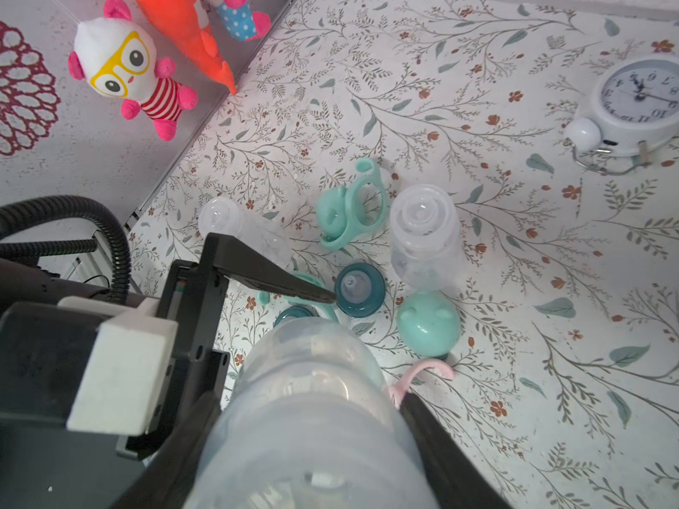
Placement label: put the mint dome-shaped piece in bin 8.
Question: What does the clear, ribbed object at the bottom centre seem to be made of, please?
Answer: Translucent plastic

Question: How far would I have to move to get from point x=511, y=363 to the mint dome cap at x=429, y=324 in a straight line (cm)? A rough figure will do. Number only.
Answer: 10

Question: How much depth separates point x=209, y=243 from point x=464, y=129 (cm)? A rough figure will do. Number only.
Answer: 25

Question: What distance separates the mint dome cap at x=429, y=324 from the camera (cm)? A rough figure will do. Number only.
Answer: 30

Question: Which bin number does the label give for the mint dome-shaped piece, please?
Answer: Bin 8

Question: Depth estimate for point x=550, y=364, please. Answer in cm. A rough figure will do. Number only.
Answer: 31

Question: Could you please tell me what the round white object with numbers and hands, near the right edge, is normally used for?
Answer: It has a numbered dial with hands, like a clock or timer, so it would normally be used for telling or measuring time.

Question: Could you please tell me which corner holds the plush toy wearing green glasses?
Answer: The plush toy's glasses are actually yellow, and it is in the upper left corner.

